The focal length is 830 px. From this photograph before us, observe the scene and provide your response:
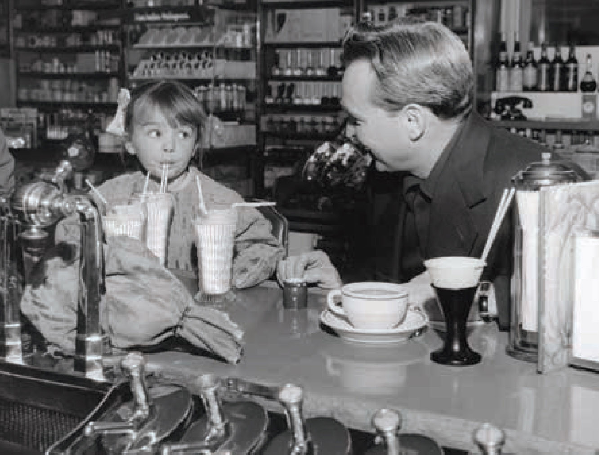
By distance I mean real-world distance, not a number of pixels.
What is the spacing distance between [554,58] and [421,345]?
16.8ft

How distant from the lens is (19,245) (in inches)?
63.6

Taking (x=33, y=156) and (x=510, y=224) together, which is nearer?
(x=510, y=224)

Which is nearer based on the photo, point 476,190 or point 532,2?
point 476,190

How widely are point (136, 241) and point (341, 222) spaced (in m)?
3.33

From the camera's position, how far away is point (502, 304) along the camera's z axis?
1.75 metres

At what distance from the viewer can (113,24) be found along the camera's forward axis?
8.77m

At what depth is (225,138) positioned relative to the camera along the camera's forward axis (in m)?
7.48

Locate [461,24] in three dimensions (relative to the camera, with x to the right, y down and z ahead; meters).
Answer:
(1.29, -1.61, 6.61)

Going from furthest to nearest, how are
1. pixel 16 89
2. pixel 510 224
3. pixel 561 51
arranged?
pixel 16 89 > pixel 561 51 > pixel 510 224

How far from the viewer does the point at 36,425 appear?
158 cm

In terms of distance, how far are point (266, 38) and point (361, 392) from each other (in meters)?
6.65

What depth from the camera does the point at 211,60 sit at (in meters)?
7.55

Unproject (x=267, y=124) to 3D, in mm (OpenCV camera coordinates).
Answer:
(-300, -962, 7793)

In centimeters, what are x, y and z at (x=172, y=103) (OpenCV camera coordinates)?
(-48, -47, 313)

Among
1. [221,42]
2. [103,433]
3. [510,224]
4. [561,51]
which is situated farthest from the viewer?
[221,42]

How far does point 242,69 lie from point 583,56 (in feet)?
9.82

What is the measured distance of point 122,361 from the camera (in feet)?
4.01

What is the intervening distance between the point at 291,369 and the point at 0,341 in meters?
0.58

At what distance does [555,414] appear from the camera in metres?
1.26

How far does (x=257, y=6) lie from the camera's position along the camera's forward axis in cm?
760

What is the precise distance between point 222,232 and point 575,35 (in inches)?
296

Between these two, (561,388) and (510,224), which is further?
(510,224)
